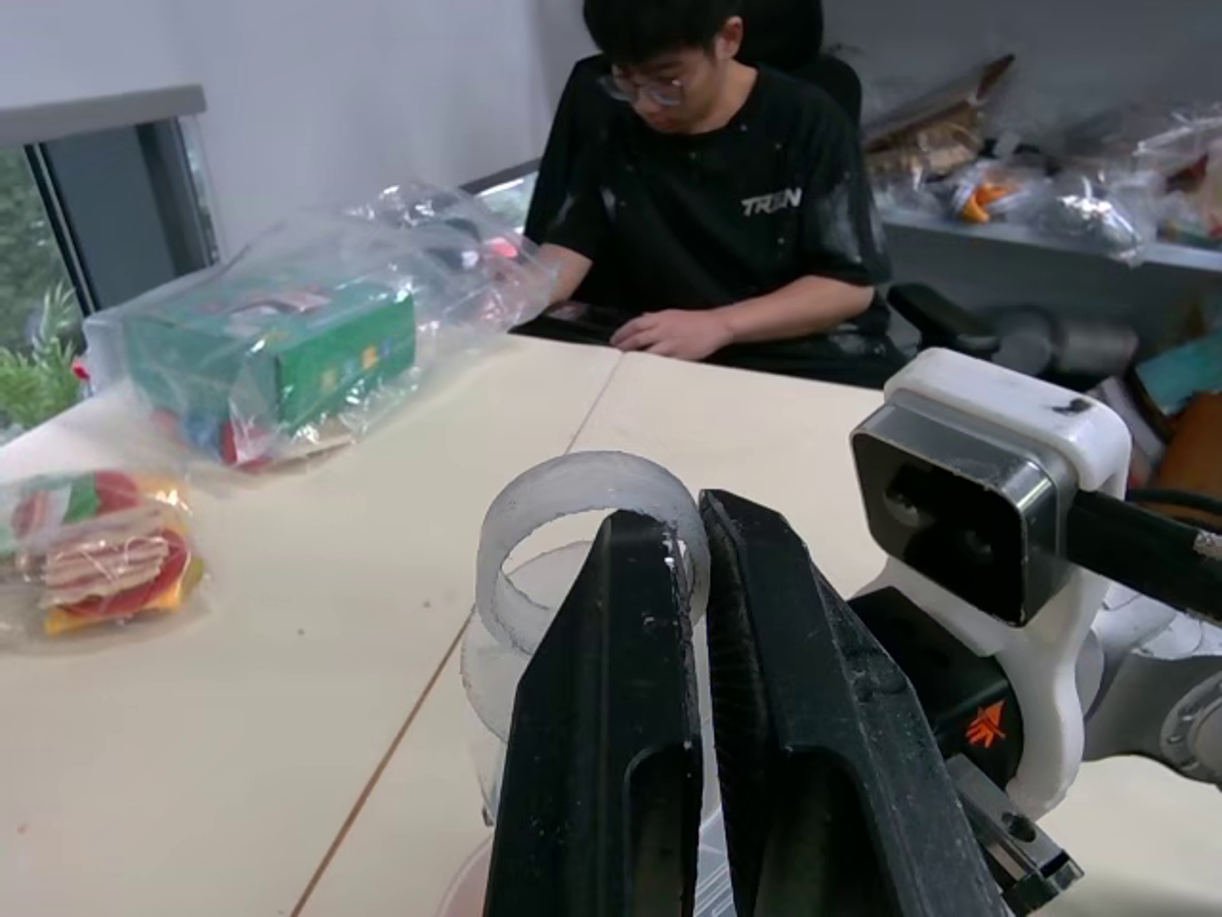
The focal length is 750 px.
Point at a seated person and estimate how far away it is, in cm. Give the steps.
Location: (705, 191)
Endpoints: (545, 156), (874, 203)
Size in the image = √((874 − 545)² + (203 − 156)²) = 332 px
Actual size ≈ 49.1 cm
Depth = focal length × actual size ÷ size in the image = 750 × 49.1 ÷ 332 = 110.9 cm
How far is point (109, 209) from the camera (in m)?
0.852
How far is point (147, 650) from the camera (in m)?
0.373
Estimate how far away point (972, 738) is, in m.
0.155
